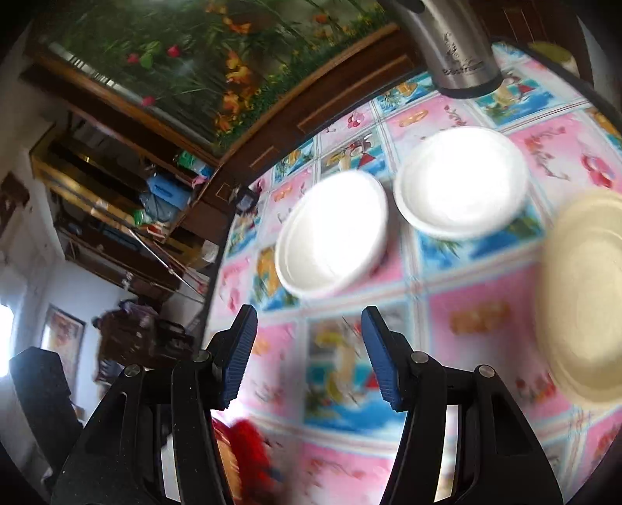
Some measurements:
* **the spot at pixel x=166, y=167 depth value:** 53 inches.
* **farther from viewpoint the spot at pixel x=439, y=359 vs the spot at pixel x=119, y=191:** The spot at pixel x=119, y=191.
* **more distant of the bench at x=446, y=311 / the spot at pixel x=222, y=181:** The spot at pixel x=222, y=181.
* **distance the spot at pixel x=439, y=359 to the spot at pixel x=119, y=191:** 96 inches.
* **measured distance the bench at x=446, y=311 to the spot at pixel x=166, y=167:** 67 inches.
